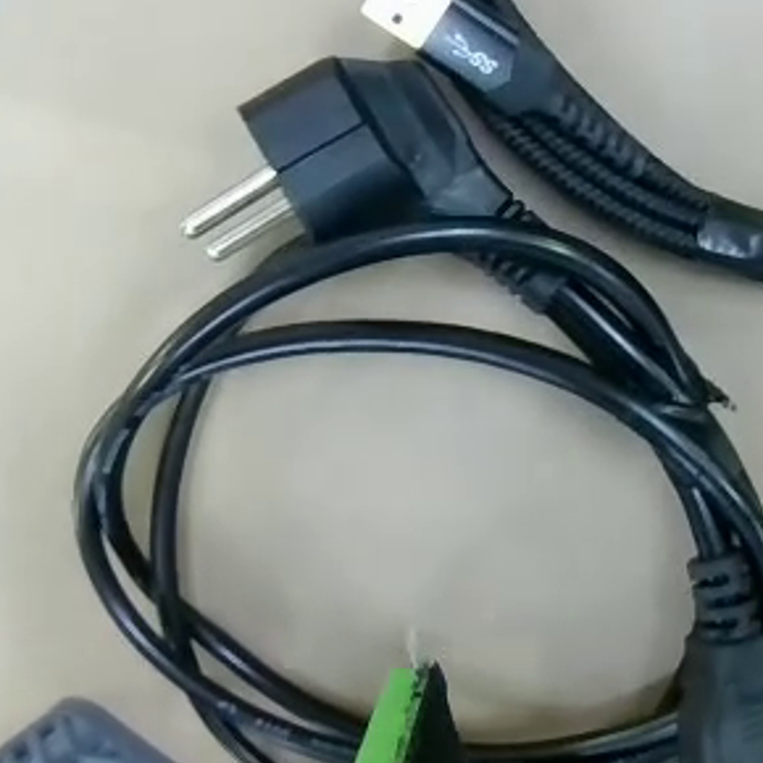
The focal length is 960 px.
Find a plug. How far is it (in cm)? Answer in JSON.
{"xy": [364, 143], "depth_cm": 16.3}
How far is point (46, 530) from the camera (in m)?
0.25
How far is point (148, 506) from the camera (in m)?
0.23
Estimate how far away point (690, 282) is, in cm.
18.5
